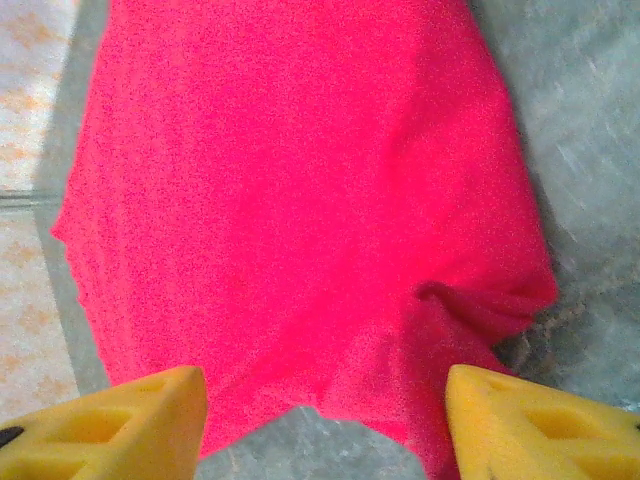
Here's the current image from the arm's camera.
In terms of distance from the camera, by what margin does the spot at pixel column 523, row 196 exceed the spot at pixel column 177, row 371 (m)?
=> Approximately 0.076 m
camera to the spot at pixel column 353, row 60 distance pls
Use m.
=> Approximately 0.206 m
depth of the spot at pixel column 561, row 274
Use m.
=> Approximately 0.159 m
